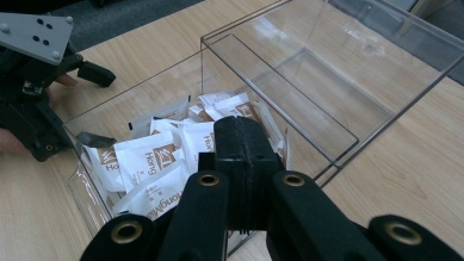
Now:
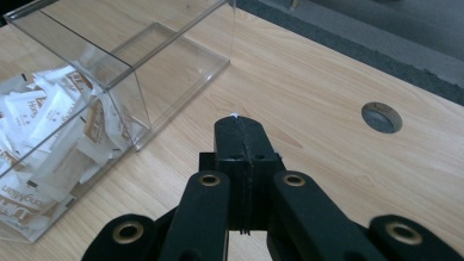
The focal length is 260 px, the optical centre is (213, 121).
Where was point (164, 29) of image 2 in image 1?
[314, 58]
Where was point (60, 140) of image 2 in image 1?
hidden
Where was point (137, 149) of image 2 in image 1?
hidden
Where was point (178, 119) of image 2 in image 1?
[337, 179]
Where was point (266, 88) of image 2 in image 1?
[445, 164]
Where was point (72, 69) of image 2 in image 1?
[241, 100]
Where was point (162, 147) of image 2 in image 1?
hidden
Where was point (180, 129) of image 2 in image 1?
[340, 193]
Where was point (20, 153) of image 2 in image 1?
hidden
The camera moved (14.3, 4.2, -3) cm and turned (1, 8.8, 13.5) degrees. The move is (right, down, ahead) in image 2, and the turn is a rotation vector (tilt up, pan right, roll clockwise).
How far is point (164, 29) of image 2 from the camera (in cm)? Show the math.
In image 1: (314, 58)
Lens distortion: small
Without the rotation = (314, 58) rotated by (-1, -8.8, -13.5) degrees = (254, 49)
Disparity in x = 254 - 164 = 90 px
Pixels from centre = 254 - 213 = 41 px
Depth = (focal length * move right - pixels from centre * move ahead) / disparity = (260 * 14.3 - 41 * (-3)) / 90 = (3718 - (-123)) / 90 = 3841 / 90 = 42.7 cm
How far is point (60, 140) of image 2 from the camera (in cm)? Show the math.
In image 1: hidden, so can't triangulate
Depth ≈ 22.0 cm
